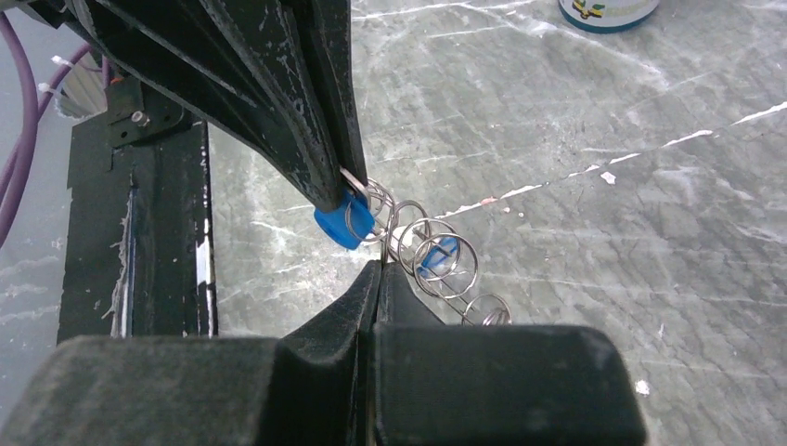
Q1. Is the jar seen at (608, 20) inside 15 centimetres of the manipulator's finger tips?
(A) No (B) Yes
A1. A

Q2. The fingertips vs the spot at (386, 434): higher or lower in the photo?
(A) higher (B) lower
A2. A

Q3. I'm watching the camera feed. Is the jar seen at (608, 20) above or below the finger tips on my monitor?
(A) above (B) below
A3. A

